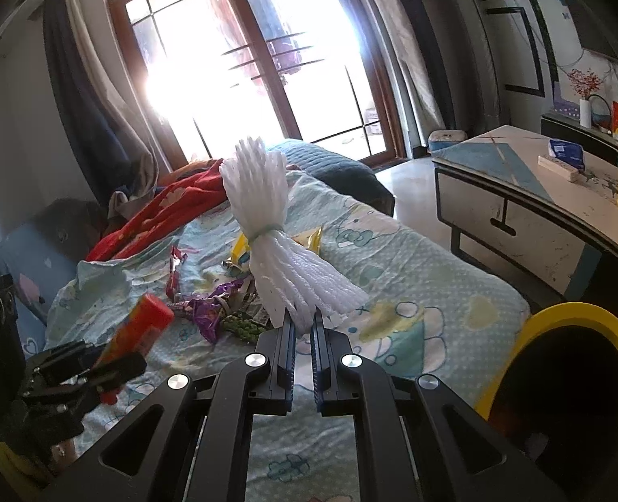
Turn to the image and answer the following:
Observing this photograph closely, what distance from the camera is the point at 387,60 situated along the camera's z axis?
1408 mm

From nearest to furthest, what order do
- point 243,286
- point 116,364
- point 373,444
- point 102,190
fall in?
point 373,444 → point 116,364 → point 243,286 → point 102,190

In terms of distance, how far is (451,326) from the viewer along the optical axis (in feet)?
0.550

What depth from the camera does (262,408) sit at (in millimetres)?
65

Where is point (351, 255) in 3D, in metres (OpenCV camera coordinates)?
(0.047, 0.004, 0.273)

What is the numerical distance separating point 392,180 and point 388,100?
68.9cm

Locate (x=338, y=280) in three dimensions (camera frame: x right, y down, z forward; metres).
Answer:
(0.016, 0.016, 0.132)

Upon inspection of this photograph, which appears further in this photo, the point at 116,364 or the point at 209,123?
the point at 209,123

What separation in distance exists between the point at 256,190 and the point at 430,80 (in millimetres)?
1896

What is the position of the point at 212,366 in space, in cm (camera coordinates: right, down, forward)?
(-8.9, 10.7, 20.1)

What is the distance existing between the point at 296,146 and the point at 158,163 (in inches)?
36.99

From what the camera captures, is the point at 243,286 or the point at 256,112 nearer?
the point at 243,286

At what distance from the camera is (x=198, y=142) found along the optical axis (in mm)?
1490

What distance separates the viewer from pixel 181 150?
1450 millimetres

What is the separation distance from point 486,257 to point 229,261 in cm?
96.4

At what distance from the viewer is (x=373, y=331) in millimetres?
192

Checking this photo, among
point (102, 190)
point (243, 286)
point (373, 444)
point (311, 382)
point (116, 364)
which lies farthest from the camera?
point (102, 190)

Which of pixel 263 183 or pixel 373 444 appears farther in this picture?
pixel 263 183

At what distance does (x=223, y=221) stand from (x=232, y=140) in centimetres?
137.8

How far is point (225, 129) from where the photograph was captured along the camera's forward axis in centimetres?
152.3

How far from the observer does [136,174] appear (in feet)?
3.563

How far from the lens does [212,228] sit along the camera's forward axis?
1.528 feet

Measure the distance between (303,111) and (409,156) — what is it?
964 millimetres
